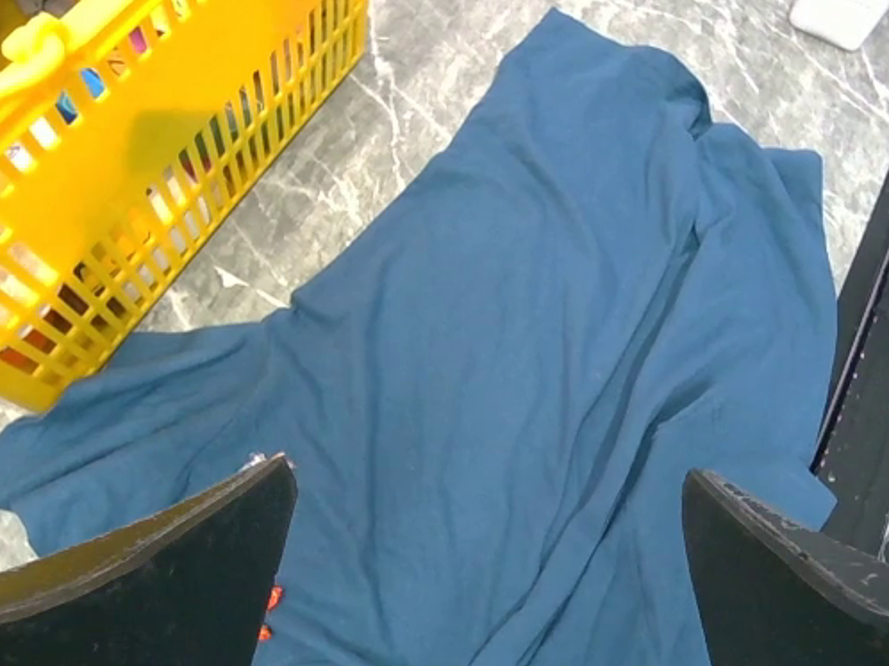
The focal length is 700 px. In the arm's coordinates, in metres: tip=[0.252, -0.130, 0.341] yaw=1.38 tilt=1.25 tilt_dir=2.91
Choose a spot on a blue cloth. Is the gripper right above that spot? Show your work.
Blue cloth: at (582, 315)
Spot straight below the gripper: (446, 607)
Error right in the picture ≈ 0.093 m
Error up in the picture ≈ 0.214 m
Picture right, in the arm's axes = (cos(yaw), sin(yaw)) = (cos(1.38), sin(1.38)) = (0.190, 0.982)
Picture up, in the arm's axes = (-sin(yaw), cos(yaw)) = (-0.982, 0.190)
Move = error right × picture right + error up × picture up = 0.093 × (0.190, 0.982) + 0.214 × (-0.982, 0.190) = (-0.192, 0.132) m
New position = tip + move = (0.252, -0.130) + (-0.192, 0.132) = (0.060, 0.002) m
Length of the move = √((-0.192)² + 0.132²) = 0.233 m
Lined up (within 0.02 m)? 0.233 ≥ 0.02, so no
